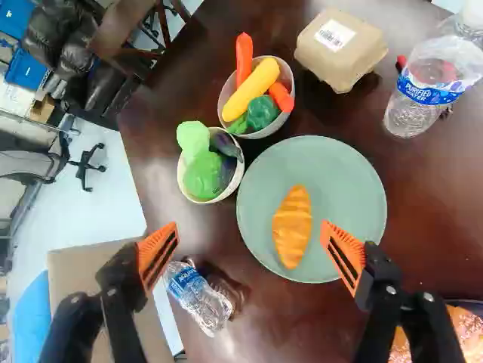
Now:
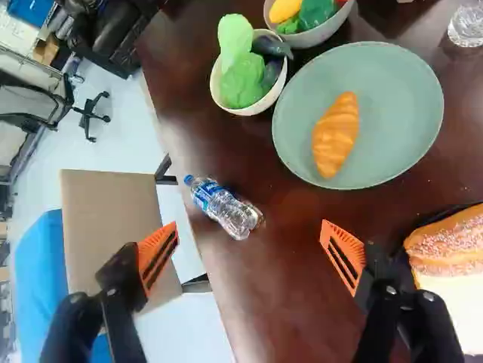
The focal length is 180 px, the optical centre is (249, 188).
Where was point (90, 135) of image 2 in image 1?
[86, 186]
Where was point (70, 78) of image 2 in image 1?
[66, 132]
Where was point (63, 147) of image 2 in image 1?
[61, 198]
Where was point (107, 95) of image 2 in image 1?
[102, 146]
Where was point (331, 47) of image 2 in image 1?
[281, 139]
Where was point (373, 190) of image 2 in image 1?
[334, 281]
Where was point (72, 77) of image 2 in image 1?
[68, 131]
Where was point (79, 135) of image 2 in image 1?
[76, 187]
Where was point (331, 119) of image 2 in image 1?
[284, 215]
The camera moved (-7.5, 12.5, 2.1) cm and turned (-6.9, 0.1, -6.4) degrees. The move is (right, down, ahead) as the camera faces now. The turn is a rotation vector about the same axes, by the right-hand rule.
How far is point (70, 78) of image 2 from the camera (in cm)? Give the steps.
In image 1: (66, 132)
Lens distortion: too large to triangulate
Depth by eye ≈ 276.6 cm
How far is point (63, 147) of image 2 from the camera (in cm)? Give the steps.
In image 1: (61, 198)
Lens distortion: small
With the camera's turn undone = (61, 198) rotated by (6.9, -0.1, 6.4) degrees = (60, 155)
Shift in y = 155 - 147 = 8 px, too small to triangulate
Depth by eye ≈ 274.8 cm
